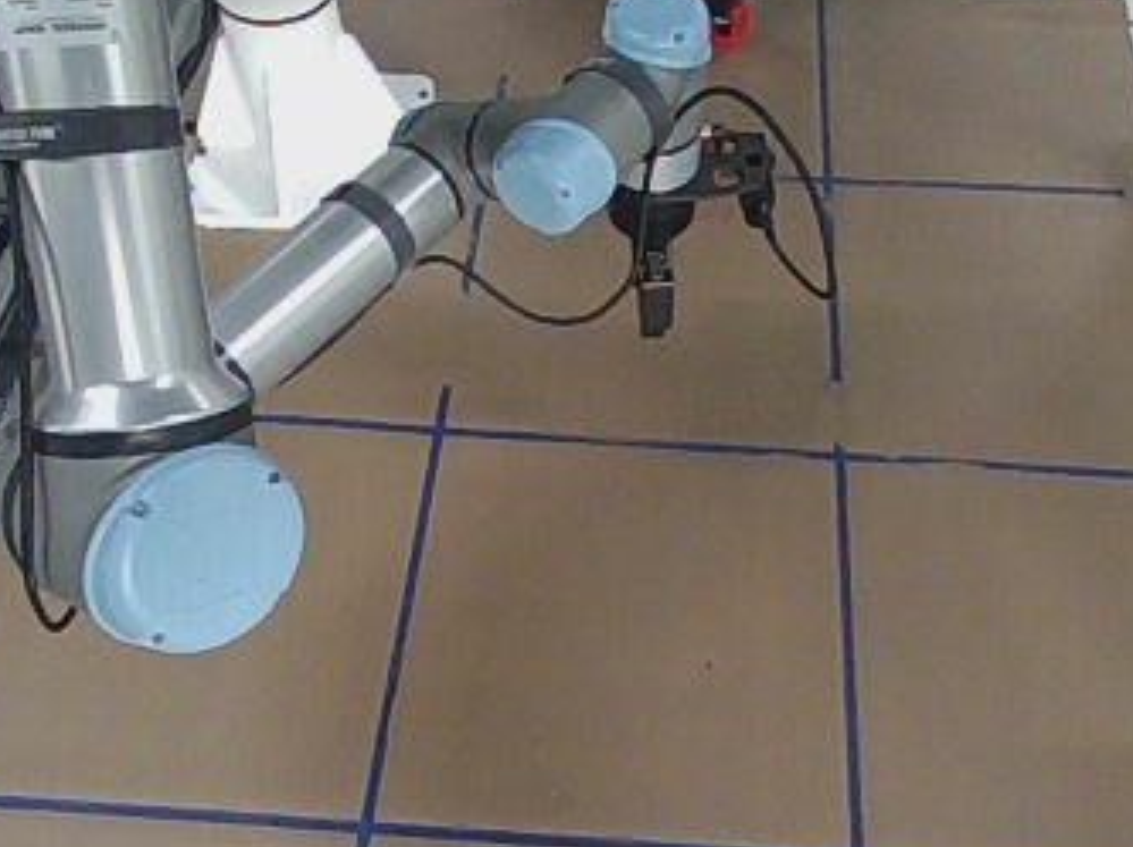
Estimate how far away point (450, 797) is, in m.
1.04
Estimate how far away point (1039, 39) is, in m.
1.62
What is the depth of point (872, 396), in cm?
127.9
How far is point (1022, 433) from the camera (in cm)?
125.7
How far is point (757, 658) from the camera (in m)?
1.11
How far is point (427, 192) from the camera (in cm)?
91.4
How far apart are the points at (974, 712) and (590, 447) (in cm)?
43.6
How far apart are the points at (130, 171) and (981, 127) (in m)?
1.16
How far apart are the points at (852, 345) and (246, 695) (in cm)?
69.7
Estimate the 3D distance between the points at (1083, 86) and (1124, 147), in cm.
12.3
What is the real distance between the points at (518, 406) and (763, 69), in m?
0.61
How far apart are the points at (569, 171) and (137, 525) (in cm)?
37.8
